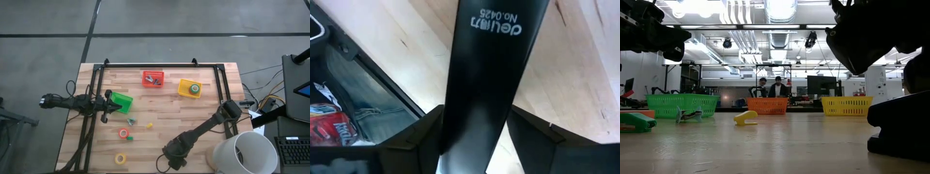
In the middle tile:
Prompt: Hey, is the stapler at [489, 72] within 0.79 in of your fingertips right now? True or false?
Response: False.

